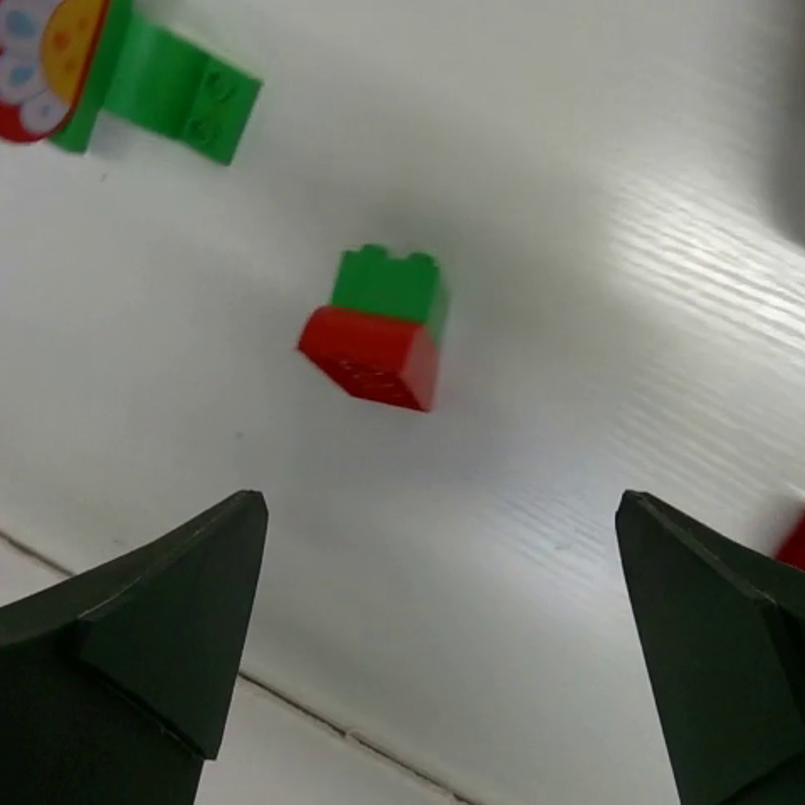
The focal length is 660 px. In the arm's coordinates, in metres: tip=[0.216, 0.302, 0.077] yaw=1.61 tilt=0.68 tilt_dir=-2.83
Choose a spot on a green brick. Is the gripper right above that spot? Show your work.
Green brick: at (378, 284)
Where the gripper would land: (497, 417)
Offset right in the picture ≈ -0.031 m
Offset up in the picture ≈ 0.047 m
Picture right, in the arm's axes = (cos(yaw), sin(yaw)) = (cos(1.61), sin(1.61)) = (-0.039, 0.999)
Picture up, in the arm's axes = (-sin(yaw), cos(yaw)) = (-0.999, -0.039)
Move = offset right × picture right + offset up × picture up = -0.031 × (-0.039, 0.999) + 0.047 × (-0.999, -0.039) = (-0.046, -0.033) m
New position = tip + move = (0.216, 0.302) + (-0.046, -0.033) = (0.170, 0.269) m
Length of the move = √((-0.046)² + (-0.033)²) = 0.057 m
Lined up (within 0.02 m)? 0.057 ≥ 0.02, so no
